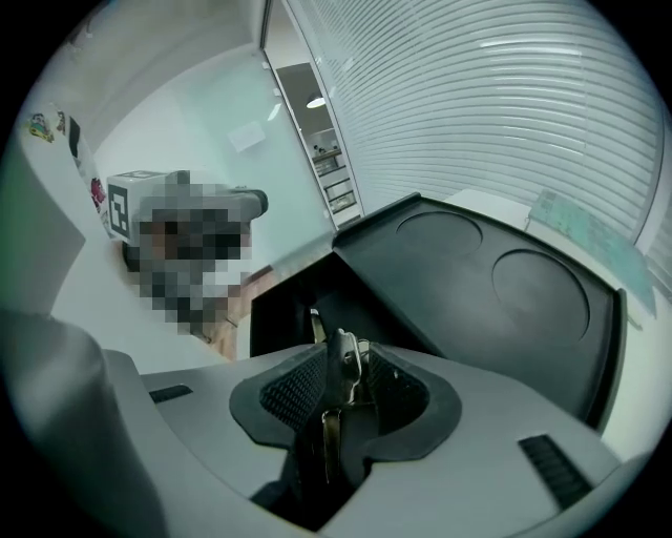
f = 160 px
[INFO] the point at (253,311) range from camera: 0.5 feet.
[INFO] the point at (306,202) depth value: 5.4 feet.
[INFO] the point at (260,253) camera depth: 5.4 feet.
